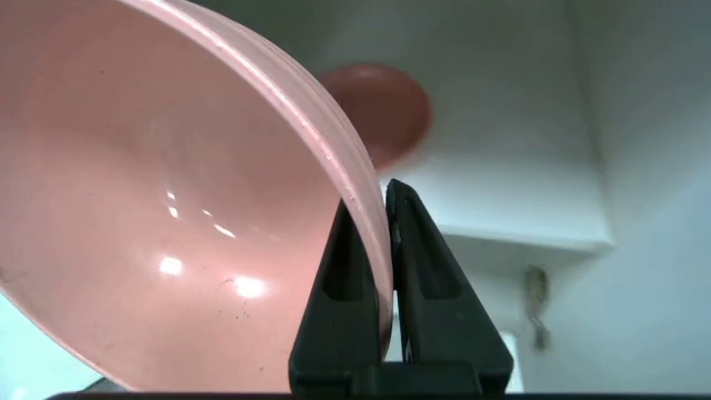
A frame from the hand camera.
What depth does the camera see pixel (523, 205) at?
30.9 cm.
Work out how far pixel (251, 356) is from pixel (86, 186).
9.2 cm.
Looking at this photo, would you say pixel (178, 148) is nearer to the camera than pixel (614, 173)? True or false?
True.
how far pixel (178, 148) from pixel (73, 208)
4.5 cm.
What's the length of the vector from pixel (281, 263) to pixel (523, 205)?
23.6 cm.
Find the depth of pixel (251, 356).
14.3 cm.
